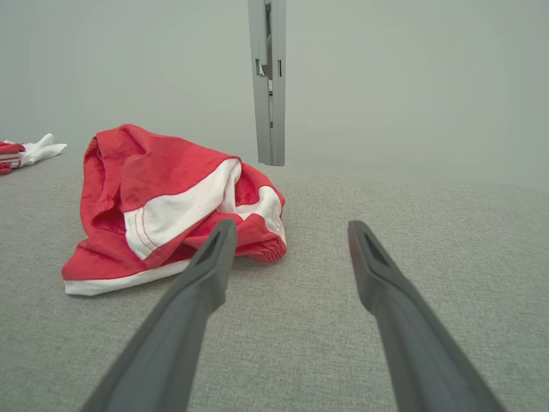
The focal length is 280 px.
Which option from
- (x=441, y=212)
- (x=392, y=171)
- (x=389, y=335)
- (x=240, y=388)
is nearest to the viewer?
(x=389, y=335)

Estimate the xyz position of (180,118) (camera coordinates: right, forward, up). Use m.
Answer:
(-0.250, 0.766, 0.235)

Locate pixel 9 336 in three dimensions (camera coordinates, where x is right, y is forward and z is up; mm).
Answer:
(-203, 214, -100)

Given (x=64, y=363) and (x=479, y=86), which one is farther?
(x=479, y=86)

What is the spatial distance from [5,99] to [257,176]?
3.310ft

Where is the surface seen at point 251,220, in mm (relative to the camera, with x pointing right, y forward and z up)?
(-17, 226, -11)

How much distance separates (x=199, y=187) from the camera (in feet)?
0.81

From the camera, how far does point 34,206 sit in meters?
0.36

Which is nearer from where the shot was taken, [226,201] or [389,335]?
[389,335]

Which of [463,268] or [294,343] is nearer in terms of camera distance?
[294,343]

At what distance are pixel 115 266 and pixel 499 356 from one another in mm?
297

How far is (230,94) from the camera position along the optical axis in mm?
710

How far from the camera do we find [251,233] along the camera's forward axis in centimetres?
22.6

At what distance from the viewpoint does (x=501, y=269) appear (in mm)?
256

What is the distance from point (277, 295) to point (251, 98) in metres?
0.58

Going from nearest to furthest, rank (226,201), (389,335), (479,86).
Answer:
(389,335) < (226,201) < (479,86)

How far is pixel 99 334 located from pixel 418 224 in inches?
12.58

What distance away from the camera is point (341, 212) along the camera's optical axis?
334 millimetres

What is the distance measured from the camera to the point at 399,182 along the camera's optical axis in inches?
16.11

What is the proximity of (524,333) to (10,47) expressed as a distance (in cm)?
117.6

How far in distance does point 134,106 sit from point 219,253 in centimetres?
82.1

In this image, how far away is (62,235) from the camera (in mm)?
308

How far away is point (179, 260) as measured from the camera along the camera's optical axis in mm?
242
